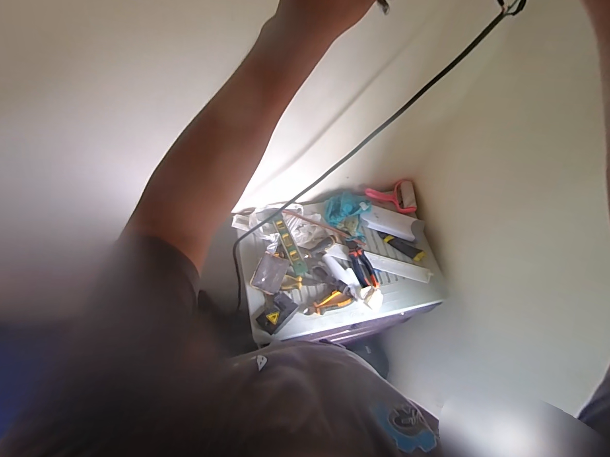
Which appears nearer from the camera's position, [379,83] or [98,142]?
[379,83]

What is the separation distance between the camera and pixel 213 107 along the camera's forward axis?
12.30 inches

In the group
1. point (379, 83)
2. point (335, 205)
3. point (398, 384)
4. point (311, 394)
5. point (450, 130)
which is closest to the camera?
point (311, 394)

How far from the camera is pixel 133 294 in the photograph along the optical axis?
10.83 inches

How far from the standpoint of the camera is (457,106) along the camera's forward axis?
764 mm

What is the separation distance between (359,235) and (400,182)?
0.791 feet

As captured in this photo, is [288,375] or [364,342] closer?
[288,375]

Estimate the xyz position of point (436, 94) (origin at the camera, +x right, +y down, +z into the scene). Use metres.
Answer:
(0.332, -0.339, 0.775)

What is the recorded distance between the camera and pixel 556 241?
77.8 cm

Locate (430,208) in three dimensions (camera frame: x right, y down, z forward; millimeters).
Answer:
(424, -67, 1037)

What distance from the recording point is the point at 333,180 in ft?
3.263

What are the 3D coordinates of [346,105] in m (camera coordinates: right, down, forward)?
(0.097, -0.288, 0.715)

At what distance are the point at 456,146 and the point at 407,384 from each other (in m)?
1.097

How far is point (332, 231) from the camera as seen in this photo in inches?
38.33

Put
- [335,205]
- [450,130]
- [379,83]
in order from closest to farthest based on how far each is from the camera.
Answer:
[379,83] → [450,130] → [335,205]

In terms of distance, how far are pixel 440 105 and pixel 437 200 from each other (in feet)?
1.064

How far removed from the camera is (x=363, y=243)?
944 millimetres

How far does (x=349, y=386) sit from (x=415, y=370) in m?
1.193

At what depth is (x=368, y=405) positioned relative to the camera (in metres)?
0.317

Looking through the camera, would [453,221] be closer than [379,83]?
No

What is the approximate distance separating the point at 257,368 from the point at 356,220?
2.220 feet

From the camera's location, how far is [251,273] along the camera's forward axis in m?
0.909

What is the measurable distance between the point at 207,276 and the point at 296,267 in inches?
27.36
